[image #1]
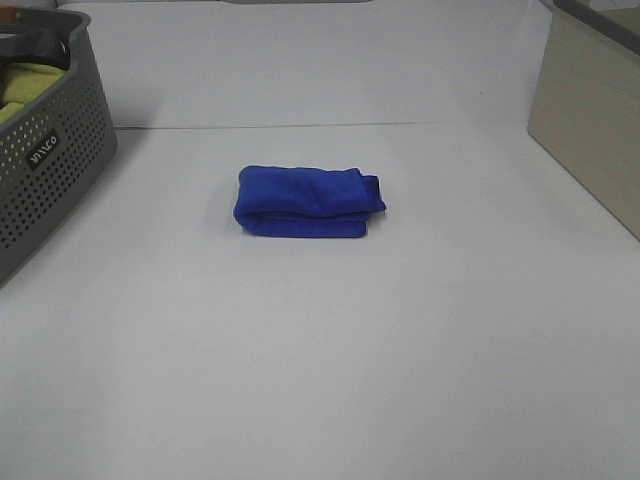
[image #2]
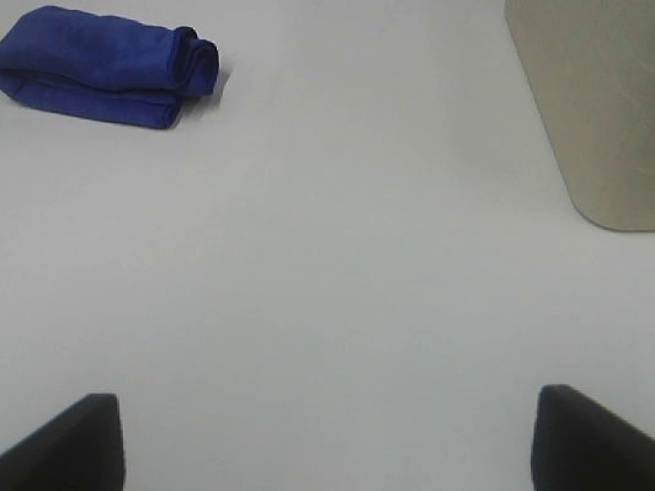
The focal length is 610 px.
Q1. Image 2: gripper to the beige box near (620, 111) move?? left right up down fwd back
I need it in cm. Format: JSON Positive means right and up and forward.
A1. {"right_cm": 18.4, "up_cm": 3.0, "forward_cm": 28.1}

